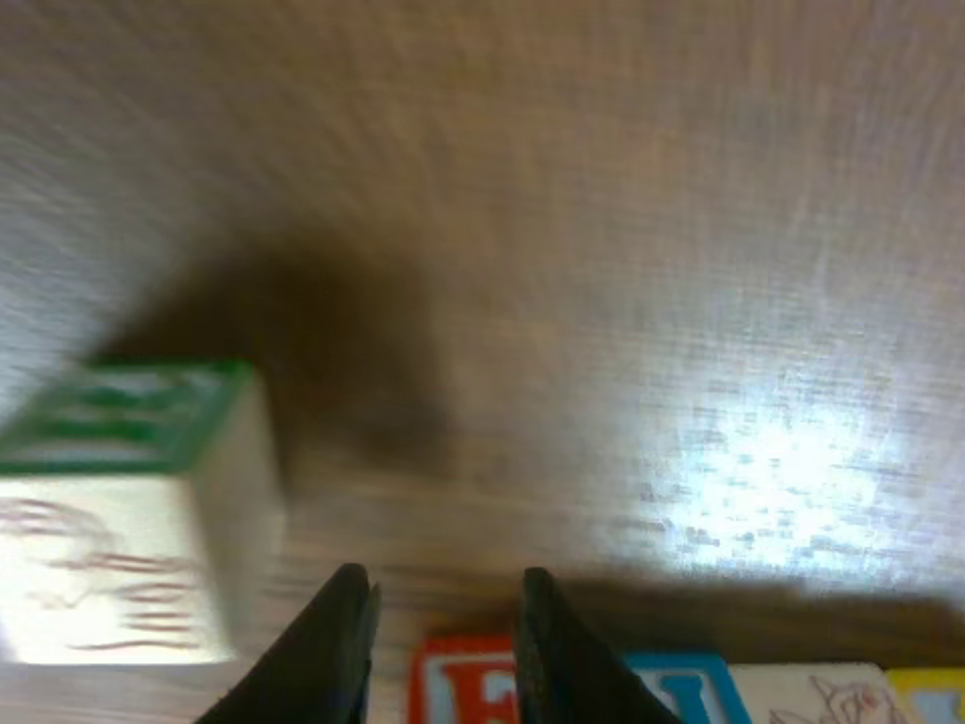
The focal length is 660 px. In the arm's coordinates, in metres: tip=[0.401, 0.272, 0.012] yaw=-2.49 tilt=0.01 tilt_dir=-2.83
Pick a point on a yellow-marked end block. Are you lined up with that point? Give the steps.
Yellow-marked end block: pixel (949, 694)
Going straight down, the gripper lands at: (438, 521)
Gap right in the image ≈ 0.098 m
Gap up in the image ≈ -0.038 m
Image right, in the arm's axes = (cos(yaw), sin(yaw)) = (cos(-2.49), sin(-2.49)) = (-0.795, -0.606)
Image up, in the arm's axes = (-sin(yaw), cos(yaw)) = (0.606, -0.795)
Move = gap right * image right + gap up * image up = 0.098 * (-0.795, -0.606) + (-0.038) * (0.606, -0.795) = (-0.101, -0.029) m
Goal = tip + move = (0.401, 0.272) + (-0.101, -0.029) = (0.300, 0.243) m
Distance to move = sqrt((-0.101)^2 + (-0.029)^2) = 0.105 m
Lined up (within 0.02 m)? 0.105 >= 0.02, so no
